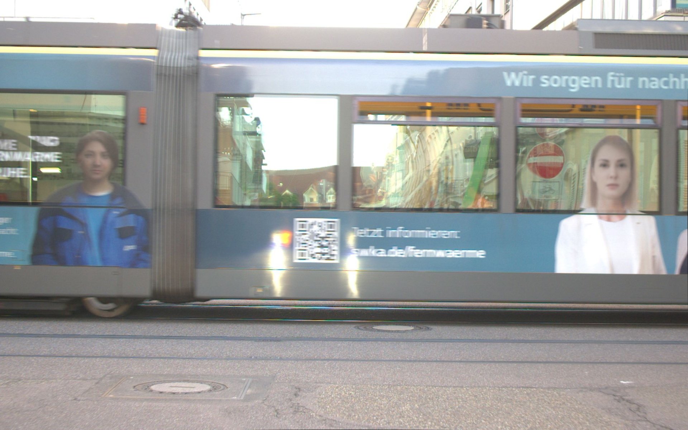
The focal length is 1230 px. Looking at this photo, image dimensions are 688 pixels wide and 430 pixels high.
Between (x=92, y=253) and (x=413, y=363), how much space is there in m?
4.19

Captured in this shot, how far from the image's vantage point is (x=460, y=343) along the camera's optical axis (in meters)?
12.6

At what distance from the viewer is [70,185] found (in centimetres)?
1346

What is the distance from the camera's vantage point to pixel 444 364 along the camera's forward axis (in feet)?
36.5

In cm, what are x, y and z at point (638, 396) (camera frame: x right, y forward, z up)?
(231, 957, -144)

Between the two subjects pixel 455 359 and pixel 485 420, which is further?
pixel 455 359

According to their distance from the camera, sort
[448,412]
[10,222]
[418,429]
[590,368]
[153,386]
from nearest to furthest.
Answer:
[418,429], [448,412], [153,386], [590,368], [10,222]

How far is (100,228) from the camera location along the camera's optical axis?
13.4m

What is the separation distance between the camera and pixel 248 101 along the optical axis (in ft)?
44.1

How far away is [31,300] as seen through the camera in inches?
531

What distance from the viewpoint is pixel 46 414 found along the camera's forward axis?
8310 millimetres

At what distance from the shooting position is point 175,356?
37.2 feet

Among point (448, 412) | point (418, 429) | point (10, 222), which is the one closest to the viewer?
point (418, 429)

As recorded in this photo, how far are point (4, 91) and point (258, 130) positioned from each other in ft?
11.7

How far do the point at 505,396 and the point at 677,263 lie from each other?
15.7 feet

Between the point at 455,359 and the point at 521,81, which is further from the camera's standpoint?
the point at 521,81

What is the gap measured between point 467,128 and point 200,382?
195 inches

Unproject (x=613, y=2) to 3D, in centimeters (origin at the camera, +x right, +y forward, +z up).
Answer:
(684, 3093, 522)

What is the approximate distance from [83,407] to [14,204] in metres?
7.00

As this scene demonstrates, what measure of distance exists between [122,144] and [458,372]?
4.89 metres

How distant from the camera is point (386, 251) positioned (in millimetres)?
13447

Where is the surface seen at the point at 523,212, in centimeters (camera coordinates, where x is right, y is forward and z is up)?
(225, 1524, -2)

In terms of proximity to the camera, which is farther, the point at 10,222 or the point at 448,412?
the point at 10,222
